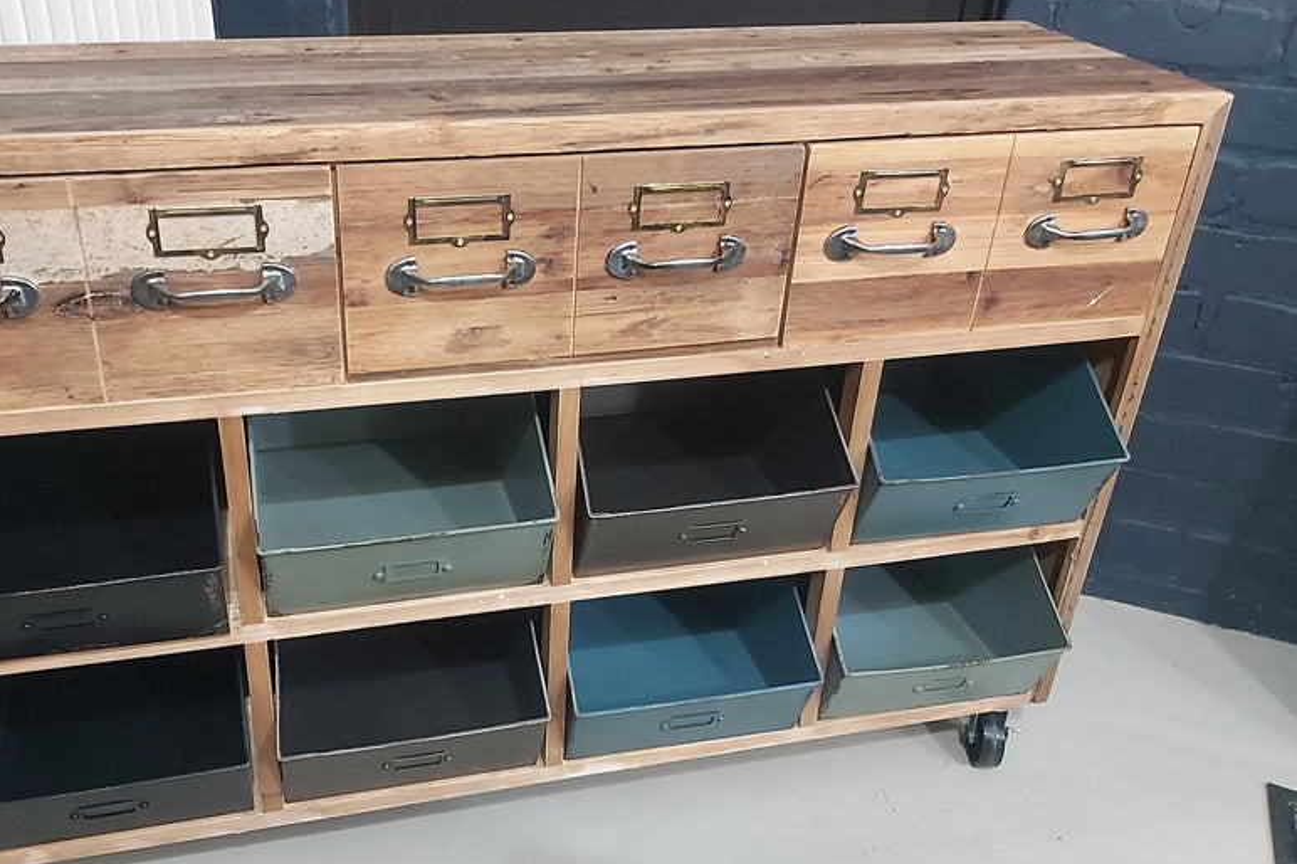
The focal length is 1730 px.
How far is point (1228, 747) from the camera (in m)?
2.102
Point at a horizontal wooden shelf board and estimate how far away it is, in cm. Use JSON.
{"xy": [484, 379], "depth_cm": 163.9}
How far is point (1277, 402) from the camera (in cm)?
215.7
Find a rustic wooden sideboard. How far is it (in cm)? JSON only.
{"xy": [451, 296], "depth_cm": 159.1}
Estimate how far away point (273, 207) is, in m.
1.513
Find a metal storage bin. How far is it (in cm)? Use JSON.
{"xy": [51, 542], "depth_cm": 179.0}
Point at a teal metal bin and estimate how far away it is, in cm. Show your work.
Position in the image: (399, 500)
Edges: (257, 516), (550, 483)
Size in the image = √((550 − 257)² + (516 − 483)²) = 295 px
Physical size ≈ 31.4 cm
Distance = focal length × physical size / size in the image = 1730 × 31.4 / 295 = 184.1 cm
